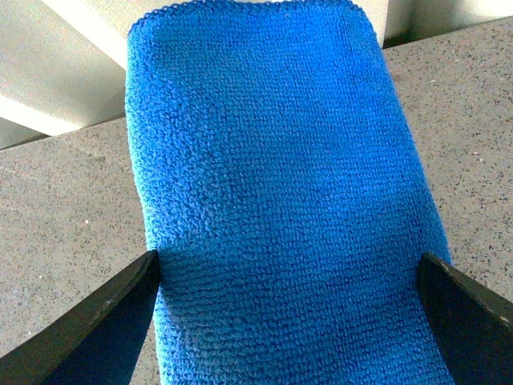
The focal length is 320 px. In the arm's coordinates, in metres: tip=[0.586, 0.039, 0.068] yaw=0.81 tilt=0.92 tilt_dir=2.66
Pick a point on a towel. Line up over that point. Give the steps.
Towel: at (292, 220)
Spot straight below the gripper: (284, 264)
Gap right in the picture ≈ 0.005 m
Gap up in the picture ≈ 0.012 m
Picture right, in the arm's axes = (cos(yaw), sin(yaw)) = (cos(0.81), sin(0.81)) = (0.689, 0.724)
Picture up, in the arm's axes = (-sin(yaw), cos(yaw)) = (-0.724, 0.689)
Move = gap right × picture right + gap up × picture up = 0.005 × (0.689, 0.724) + 0.012 × (-0.724, 0.689) = (-0.005, 0.012) m
New position = tip + move = (0.586, 0.039) + (-0.005, 0.012) = (0.581, 0.051) m
Length of the move = √((-0.005)² + 0.012²) = 0.013 m
Already lined up (within 0.02 m)? 0.013 < 0.02, so yes
